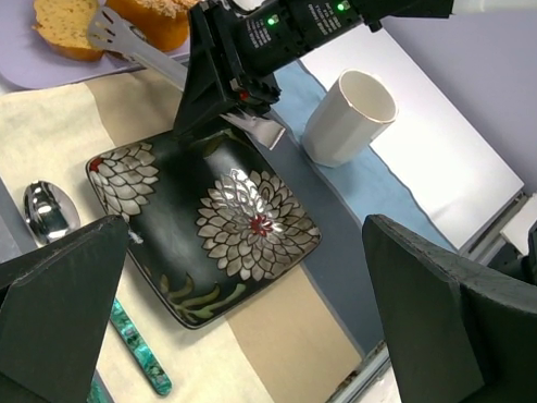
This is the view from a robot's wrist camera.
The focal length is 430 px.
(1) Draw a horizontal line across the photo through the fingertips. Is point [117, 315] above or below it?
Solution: Below.
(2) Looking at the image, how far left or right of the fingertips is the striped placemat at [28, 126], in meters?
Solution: Left: 0.217 meters.
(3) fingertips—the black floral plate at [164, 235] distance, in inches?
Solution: 10.8 inches.
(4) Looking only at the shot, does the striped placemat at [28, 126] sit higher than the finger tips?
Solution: Yes.
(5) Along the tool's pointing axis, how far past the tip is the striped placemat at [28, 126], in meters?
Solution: 0.214 meters.
